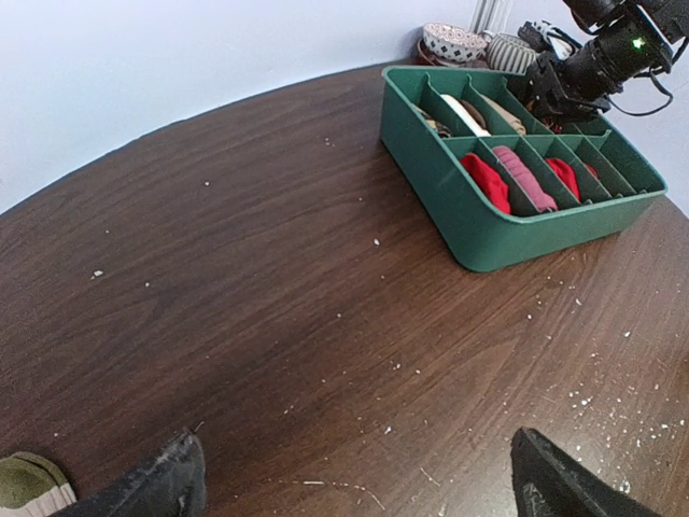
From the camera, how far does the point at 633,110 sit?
0.492 meters

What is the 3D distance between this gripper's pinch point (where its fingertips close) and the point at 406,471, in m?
0.148

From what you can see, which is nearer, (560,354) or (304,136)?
(560,354)

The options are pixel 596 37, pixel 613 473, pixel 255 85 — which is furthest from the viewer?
pixel 255 85

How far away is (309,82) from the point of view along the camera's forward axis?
47.0 centimetres

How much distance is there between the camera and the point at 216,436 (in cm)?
21.0

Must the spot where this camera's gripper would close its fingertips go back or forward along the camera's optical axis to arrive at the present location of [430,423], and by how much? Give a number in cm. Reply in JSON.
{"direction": "forward", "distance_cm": 13.9}

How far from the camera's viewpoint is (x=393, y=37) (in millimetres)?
537

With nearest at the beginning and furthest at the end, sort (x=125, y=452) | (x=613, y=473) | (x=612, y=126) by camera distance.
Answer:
1. (x=125, y=452)
2. (x=613, y=473)
3. (x=612, y=126)

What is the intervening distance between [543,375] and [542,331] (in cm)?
4.1

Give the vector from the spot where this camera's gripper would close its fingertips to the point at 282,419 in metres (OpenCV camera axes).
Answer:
(-0.049, 0.048, 0.130)

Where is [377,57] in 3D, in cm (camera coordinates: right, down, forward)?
(3.9, -36.1, 55.1)

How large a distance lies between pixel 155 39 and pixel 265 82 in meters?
0.176

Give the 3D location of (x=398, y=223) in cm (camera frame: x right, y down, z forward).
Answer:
(4.1, -4.1, 33.2)

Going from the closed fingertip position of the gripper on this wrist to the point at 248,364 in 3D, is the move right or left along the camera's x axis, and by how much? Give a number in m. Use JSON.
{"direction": "left", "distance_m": 0.076}

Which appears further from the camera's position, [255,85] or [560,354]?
[255,85]

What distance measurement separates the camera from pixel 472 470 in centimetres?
21.5

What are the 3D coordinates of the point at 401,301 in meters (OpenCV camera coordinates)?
(0.037, 0.026, 0.285)

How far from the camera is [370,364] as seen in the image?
0.831 feet

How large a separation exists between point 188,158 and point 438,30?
50.0cm

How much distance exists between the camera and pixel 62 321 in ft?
0.770

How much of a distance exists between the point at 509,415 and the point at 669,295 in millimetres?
293

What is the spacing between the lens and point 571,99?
0.308 meters

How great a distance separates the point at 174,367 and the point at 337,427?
0.123 meters

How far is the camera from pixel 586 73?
11.36 inches

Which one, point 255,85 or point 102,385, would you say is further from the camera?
point 255,85

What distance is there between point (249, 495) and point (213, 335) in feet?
0.384
